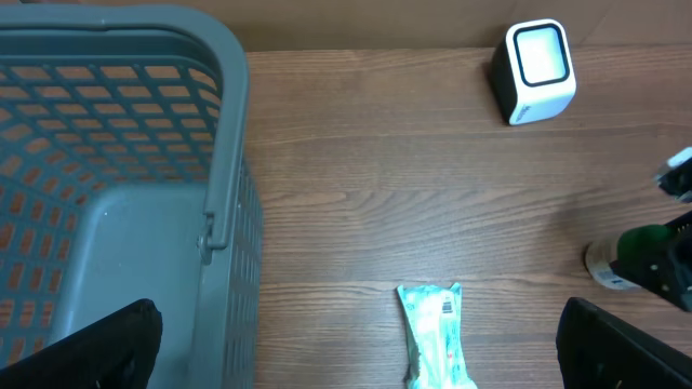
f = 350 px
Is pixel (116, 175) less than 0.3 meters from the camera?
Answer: No.
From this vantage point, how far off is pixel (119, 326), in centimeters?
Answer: I'd estimate 7.8 centimeters.
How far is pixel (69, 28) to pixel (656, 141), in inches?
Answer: Best guess: 28.2 inches.
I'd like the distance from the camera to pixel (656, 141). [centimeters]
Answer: I'd say 52.7 centimeters.
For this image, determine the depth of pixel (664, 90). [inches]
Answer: Its depth is about 21.9 inches.
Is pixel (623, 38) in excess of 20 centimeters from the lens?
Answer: Yes.
